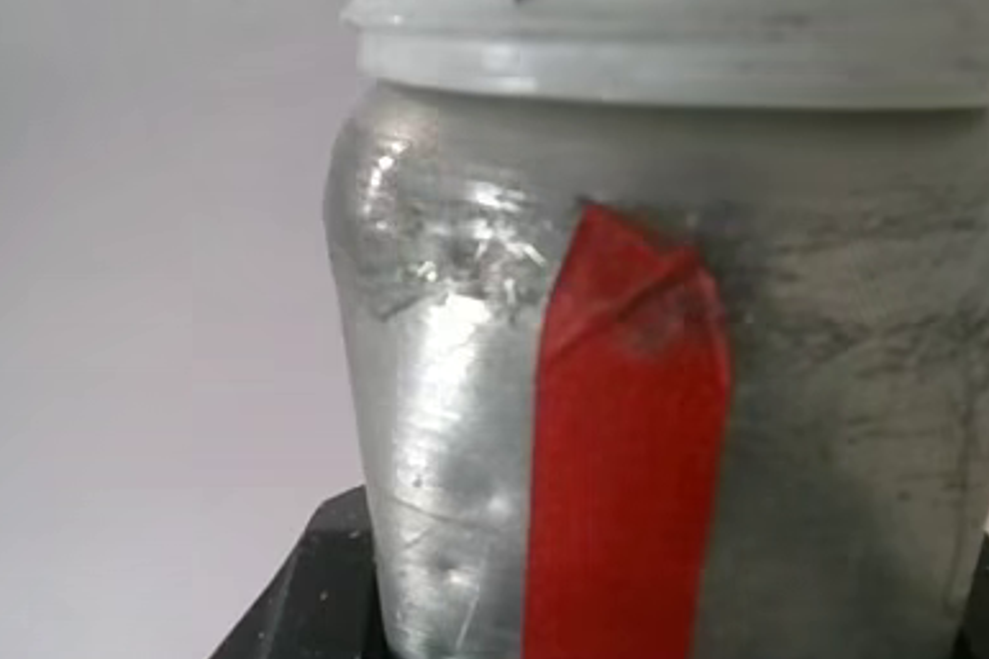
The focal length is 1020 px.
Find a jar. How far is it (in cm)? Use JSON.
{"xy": [767, 106], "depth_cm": 5.4}
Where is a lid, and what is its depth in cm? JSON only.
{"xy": [728, 21], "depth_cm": 5.3}
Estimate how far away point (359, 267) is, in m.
0.062
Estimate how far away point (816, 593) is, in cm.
5.9
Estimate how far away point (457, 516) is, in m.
0.061
